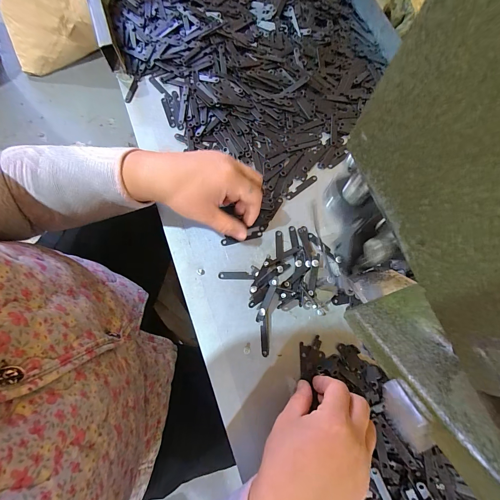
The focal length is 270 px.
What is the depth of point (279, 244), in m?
0.332
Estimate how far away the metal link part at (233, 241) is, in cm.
34.1
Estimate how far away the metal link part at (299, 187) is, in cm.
36.0
